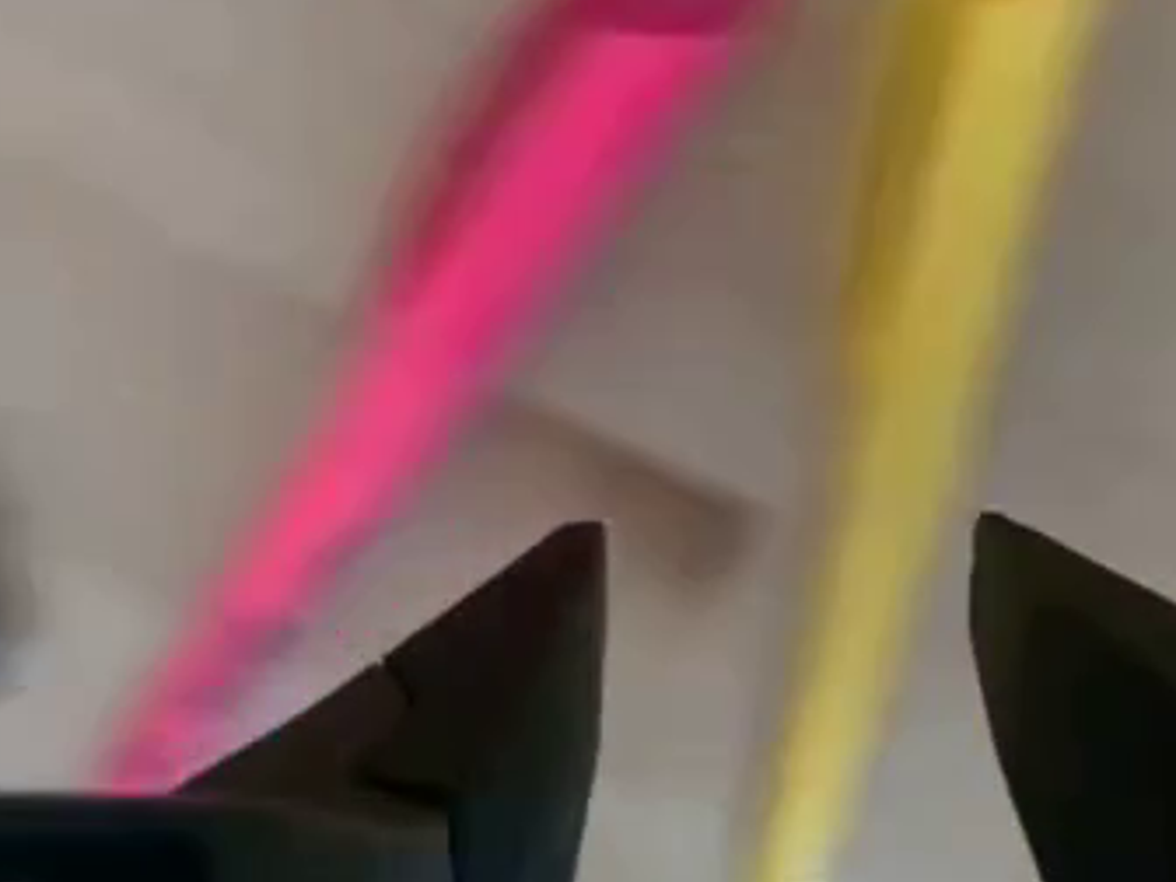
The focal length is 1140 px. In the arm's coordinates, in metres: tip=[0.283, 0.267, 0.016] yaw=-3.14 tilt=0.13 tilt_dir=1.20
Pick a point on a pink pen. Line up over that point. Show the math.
Pink pen: at (470, 292)
Spot straight below the gripper: (782, 472)
Offset right in the image ≈ -0.031 m
Offset up in the image ≈ 0.022 m
Image right, in the arm's axes = (cos(yaw), sin(yaw)) = (cos(-3.14), sin(-3.14)) = (-1.000, -0.002)
Image up, in the arm's axes = (-sin(yaw), cos(yaw)) = (0.002, -1.000)
Move = offset right * image right + offset up * image up = -0.031 * (-1.000, -0.002) + 0.022 * (0.002, -1.000) = (0.031, -0.022) m
Target = tip + move = (0.283, 0.267) + (0.031, -0.022) = (0.314, 0.245) m
Length of the move = sqrt(0.031^2 + (-0.022)^2) = 0.038 m
Lined up before moving (within 0.02 m)? 0.038 >= 0.02, so no
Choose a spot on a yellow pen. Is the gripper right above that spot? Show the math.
Yellow pen: at (932, 292)
Spot straight below the gripper: (782, 472)
Offset right in the image ≈ 0.013 m
Offset up in the image ≈ 0.023 m
Image right, in the arm's axes = (cos(yaw), sin(yaw)) = (cos(-3.14), sin(-3.14)) = (-1.000, -0.002)
Image up, in the arm's axes = (-sin(yaw), cos(yaw)) = (0.002, -1.000)
Move = offset right * image right + offset up * image up = 0.013 * (-1.000, -0.002) + 0.023 * (0.002, -1.000) = (-0.013, -0.023) m
Target = tip + move = (0.283, 0.267) + (-0.013, -0.023) = (0.270, 0.244) m
Length of the move = sqrt((-0.013)^2 + (-0.023)^2) = 0.026 m
Lined up (within 0.02 m)? 0.026 >= 0.02, so no
